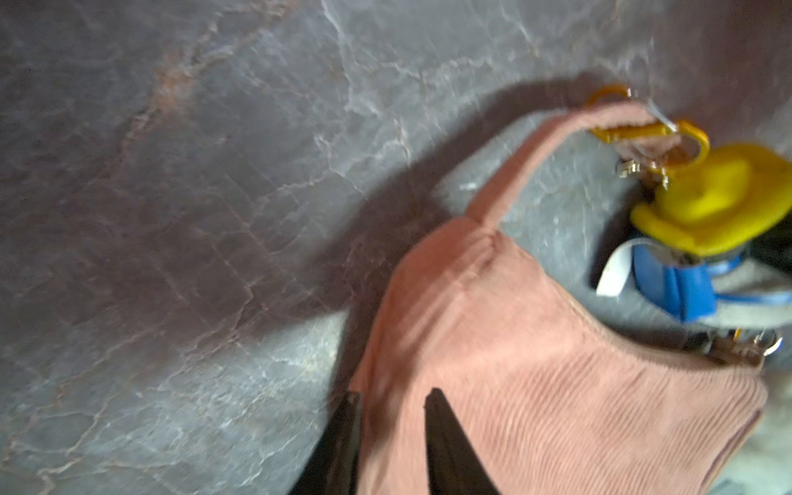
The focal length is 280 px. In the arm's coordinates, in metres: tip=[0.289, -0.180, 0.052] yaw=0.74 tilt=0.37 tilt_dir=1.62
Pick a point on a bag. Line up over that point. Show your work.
Bag: pixel (587, 413)
Where the gripper would land: (372, 340)
Gap right in the picture ≈ 0.102 m
Gap up in the picture ≈ -0.035 m
Picture right, in the arm's axes = (cos(yaw), sin(yaw)) = (cos(0.74), sin(0.74)) = (0.738, 0.674)
Picture up, in the arm's axes = (-sin(yaw), cos(yaw)) = (-0.674, 0.738)
Move = gap right × picture right + gap up × picture up = 0.102 × (0.738, 0.674) + (-0.035) × (-0.674, 0.738) = (0.099, 0.043) m
Target = tip + move = (0.289, -0.180) + (0.099, 0.043) = (0.388, -0.137) m
Distance to move = √(0.099² + 0.043²) = 0.108 m
Already lined up (within 0.02 m)? 0.108 ≥ 0.02, so no
